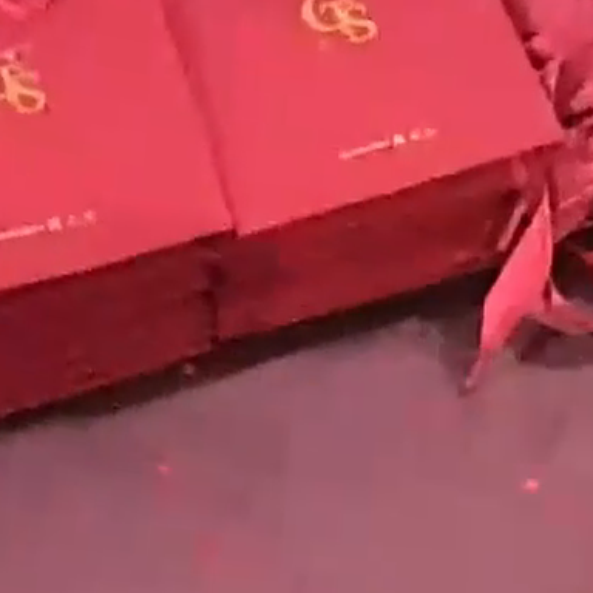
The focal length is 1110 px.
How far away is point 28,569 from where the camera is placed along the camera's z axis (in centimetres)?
44.2

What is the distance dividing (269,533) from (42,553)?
9.0 cm

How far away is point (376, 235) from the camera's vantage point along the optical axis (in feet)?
1.59

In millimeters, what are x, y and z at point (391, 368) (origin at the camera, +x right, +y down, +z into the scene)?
(41, 31, 475)

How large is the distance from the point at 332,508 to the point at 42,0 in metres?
0.24

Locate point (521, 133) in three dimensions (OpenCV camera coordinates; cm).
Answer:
(9.2, -6.7, 45.2)

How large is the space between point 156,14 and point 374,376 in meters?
0.18

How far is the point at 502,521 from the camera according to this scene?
1.457 ft

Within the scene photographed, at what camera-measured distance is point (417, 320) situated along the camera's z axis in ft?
1.61

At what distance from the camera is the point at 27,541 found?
0.45 meters

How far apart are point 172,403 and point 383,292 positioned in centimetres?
10.7

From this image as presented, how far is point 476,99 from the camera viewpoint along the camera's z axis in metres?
0.46

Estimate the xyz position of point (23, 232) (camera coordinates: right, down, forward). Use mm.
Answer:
(-105, -25, 433)

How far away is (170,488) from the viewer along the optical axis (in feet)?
1.48

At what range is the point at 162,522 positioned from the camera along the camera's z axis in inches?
17.66

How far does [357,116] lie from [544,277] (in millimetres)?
105

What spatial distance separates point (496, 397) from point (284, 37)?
178mm

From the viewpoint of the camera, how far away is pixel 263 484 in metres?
0.45
